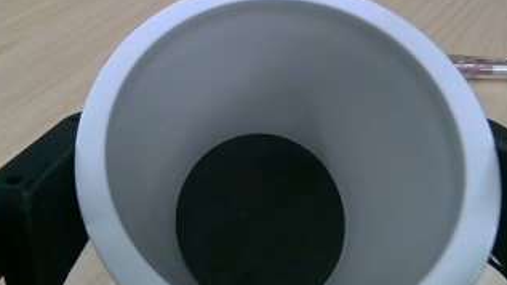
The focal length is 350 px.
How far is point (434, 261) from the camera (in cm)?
6.5
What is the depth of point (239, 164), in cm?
13.7
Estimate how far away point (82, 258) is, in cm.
16.0
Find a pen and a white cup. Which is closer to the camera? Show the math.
Pen: at (477, 68), depth ≈ 20.8 cm
White cup: at (282, 58), depth ≈ 10.3 cm
Depths: 10.3 < 20.8
Closer: white cup
